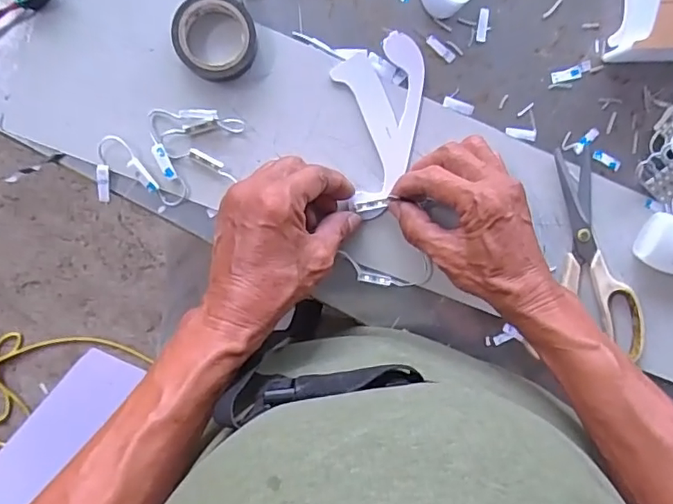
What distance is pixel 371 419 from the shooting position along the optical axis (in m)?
0.265

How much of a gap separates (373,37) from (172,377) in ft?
0.926

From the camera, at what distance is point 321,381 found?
301 mm

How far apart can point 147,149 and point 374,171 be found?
16.8 centimetres

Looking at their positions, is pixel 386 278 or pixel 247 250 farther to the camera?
pixel 386 278

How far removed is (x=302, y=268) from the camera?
1.190ft

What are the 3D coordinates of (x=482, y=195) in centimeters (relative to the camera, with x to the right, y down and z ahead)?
(9.6, -3.7, 35.9)

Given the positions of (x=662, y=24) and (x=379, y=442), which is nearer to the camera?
(x=379, y=442)

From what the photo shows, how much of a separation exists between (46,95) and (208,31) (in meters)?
0.123

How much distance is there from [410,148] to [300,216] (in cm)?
12.0

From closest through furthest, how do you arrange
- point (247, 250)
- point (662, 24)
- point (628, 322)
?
point (247, 250)
point (662, 24)
point (628, 322)

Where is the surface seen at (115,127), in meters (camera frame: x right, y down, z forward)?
(-0.158, -0.090, 0.408)

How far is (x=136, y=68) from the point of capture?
40.4 cm

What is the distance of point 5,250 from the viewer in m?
1.162

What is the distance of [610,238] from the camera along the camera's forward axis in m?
0.453

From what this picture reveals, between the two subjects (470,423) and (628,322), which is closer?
(470,423)

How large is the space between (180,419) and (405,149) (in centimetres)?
25.0

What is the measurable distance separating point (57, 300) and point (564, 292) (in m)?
1.079

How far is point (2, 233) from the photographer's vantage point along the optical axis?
115.4cm

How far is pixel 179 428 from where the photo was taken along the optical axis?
32.7cm

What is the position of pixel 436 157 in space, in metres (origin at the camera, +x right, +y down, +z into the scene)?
(0.072, -0.068, 0.398)

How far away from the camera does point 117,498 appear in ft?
0.988

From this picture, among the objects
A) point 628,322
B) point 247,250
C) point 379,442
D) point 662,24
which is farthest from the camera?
point 628,322
